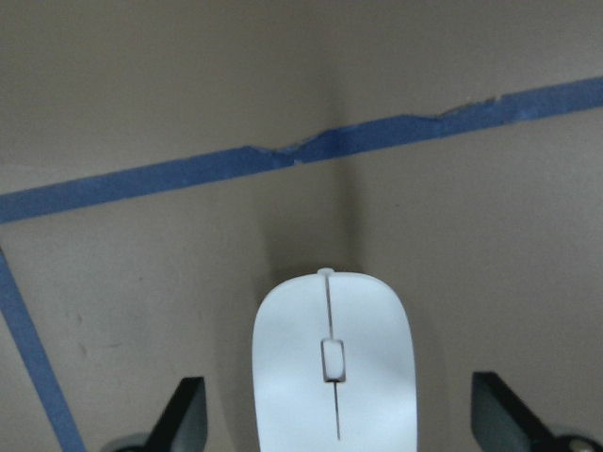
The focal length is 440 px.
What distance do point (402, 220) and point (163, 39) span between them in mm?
102

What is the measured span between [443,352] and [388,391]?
0.035 meters

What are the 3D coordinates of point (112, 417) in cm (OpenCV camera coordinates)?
(-8.0, 8.0, 18.3)

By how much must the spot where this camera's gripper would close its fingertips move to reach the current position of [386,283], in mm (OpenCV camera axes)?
(20, -36, 7)

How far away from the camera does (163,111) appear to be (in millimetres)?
148

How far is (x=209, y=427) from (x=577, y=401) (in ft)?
0.512

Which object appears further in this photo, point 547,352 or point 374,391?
point 547,352

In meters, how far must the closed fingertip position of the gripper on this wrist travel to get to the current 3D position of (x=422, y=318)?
0.042

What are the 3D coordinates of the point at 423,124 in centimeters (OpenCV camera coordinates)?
(4.1, -3.5, 15.0)

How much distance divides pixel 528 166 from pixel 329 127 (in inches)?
2.83

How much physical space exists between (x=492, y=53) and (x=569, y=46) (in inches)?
1.01

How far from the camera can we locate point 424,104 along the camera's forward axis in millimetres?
148

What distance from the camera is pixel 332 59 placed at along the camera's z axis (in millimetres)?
144

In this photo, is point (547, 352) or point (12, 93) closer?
point (12, 93)

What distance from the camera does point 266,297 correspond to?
168 mm

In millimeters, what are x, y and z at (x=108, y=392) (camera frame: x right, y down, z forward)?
(-80, 68, 180)

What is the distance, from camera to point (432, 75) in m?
0.145

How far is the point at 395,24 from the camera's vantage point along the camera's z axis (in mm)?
141

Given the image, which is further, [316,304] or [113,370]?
[113,370]

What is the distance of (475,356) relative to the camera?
0.177 m

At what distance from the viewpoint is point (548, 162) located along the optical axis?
154 millimetres

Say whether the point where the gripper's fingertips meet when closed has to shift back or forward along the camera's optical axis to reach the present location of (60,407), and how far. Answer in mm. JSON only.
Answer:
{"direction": "forward", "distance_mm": 21}

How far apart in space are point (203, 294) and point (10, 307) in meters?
0.075

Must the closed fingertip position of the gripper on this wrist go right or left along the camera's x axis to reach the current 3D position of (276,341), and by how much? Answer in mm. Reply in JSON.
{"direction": "left", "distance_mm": 21}

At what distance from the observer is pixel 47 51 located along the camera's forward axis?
14.1 centimetres
